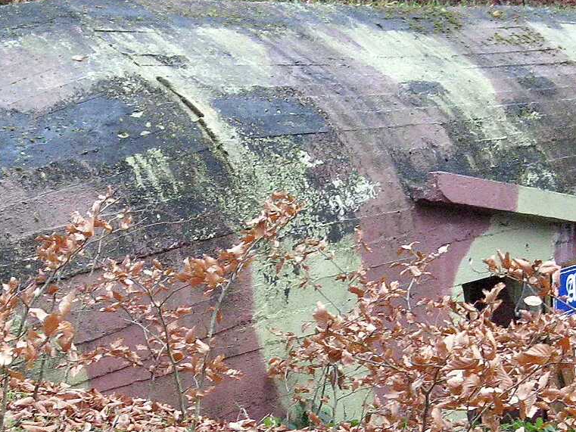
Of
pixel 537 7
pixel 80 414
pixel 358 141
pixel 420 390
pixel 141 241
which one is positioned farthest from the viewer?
pixel 537 7

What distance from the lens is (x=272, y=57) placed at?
7.25 m

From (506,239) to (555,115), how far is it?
1490 mm

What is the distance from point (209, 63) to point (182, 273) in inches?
105

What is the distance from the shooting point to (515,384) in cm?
335

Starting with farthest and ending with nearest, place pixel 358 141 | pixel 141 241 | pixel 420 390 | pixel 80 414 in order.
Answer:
pixel 358 141 → pixel 141 241 → pixel 80 414 → pixel 420 390

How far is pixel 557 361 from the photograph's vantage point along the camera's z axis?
137 inches

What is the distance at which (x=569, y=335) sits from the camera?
363 cm

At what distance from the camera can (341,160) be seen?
661 cm

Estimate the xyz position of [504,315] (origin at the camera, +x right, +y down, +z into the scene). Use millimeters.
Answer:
(1582, 724, 8059)

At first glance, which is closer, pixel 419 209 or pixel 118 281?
pixel 118 281

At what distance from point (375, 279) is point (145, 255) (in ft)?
5.12

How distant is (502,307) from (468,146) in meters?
1.33

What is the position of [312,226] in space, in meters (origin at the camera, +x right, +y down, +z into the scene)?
(0.14, 0.06, 6.24)

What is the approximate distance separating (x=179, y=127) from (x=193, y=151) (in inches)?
7.4

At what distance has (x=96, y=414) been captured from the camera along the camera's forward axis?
15.2ft

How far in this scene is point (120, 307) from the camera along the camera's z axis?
15.4ft

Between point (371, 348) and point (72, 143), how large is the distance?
2.06 m

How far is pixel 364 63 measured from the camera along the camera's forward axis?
7775mm

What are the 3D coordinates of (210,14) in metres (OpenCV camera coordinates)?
(-0.52, -1.38, 7.69)

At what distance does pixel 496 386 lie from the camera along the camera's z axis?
3.23m

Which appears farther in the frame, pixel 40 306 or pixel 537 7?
pixel 537 7

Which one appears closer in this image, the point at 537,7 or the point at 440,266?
the point at 440,266
